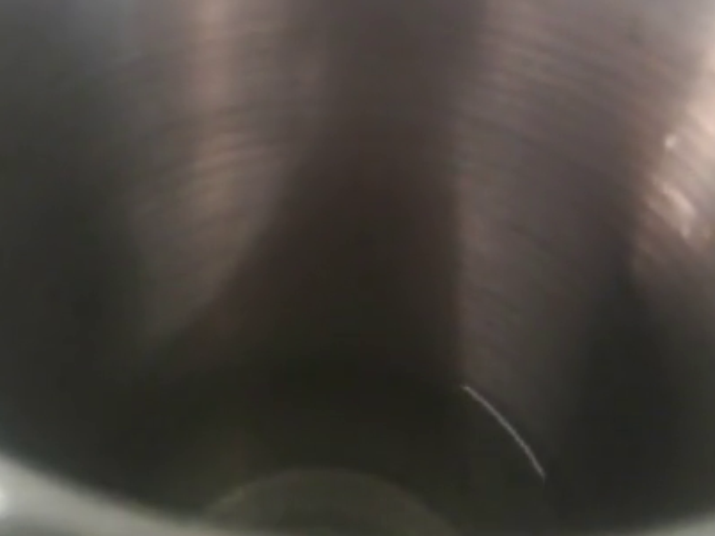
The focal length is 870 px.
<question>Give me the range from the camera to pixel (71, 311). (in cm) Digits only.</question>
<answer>11</answer>
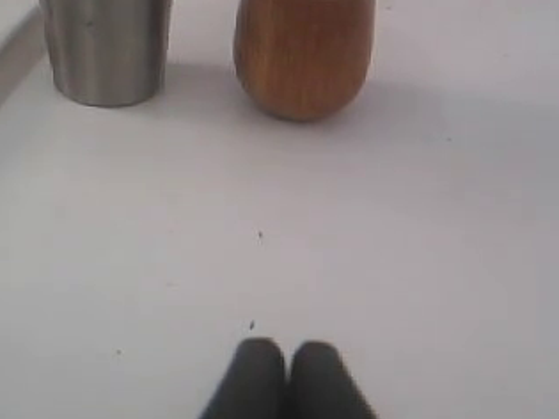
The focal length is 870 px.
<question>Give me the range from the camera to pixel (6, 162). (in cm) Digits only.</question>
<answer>44</answer>
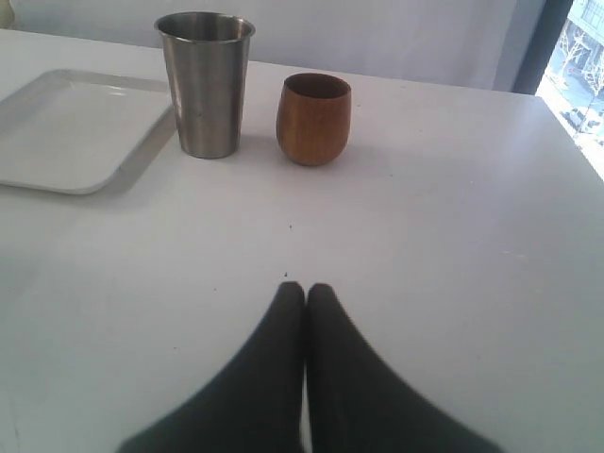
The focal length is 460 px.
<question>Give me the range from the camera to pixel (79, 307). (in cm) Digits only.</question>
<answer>32</answer>
